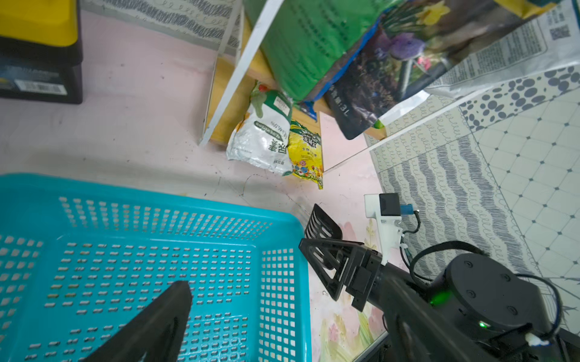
Q1. I need to line up with the tall dark green plastic bag near (313, 40). How far sideways? Use cm.
A1. Right 2.6 centimeters.

Q2. How much should the hand move up or down, in its own frame, to line up with the tall dark green plastic bag near (313, 40)? Use cm.
A2. Up 10.9 centimeters.

Q3. how far do the fingers have to go forward to get to the tall dark green plastic bag near (313, 40)
Use cm.
A3. 16.8 centimeters.

